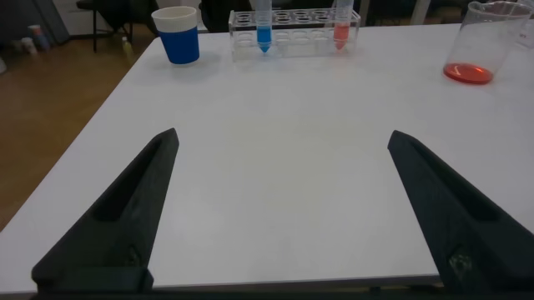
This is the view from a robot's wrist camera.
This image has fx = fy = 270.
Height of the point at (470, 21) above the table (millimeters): 90
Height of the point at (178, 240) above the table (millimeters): 0
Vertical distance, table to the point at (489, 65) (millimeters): 37
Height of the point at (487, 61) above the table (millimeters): 43
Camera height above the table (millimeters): 225
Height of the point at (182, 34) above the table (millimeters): 61
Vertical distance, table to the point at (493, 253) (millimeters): 155
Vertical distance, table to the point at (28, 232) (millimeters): 0
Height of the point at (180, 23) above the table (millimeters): 79
